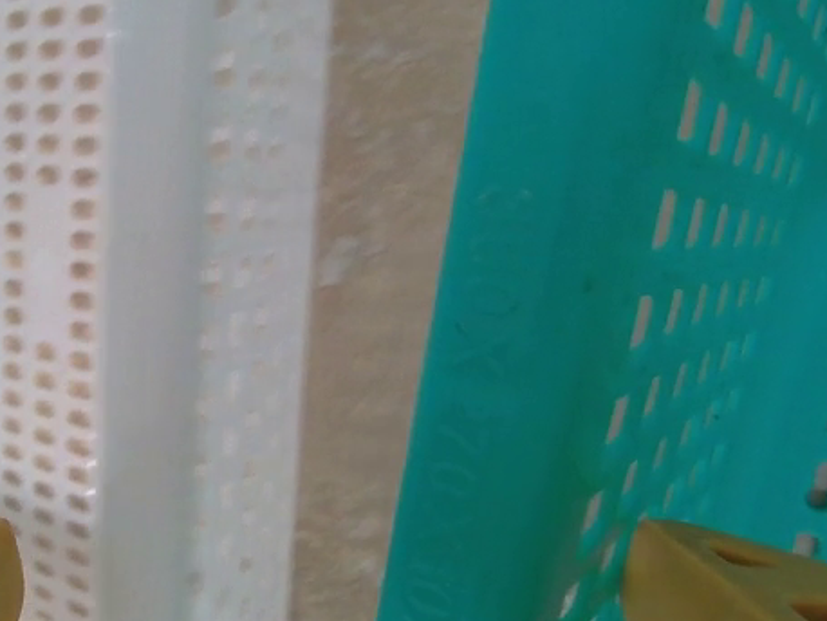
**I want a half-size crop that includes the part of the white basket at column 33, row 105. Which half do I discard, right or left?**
Right

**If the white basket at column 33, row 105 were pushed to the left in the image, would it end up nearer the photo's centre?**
No

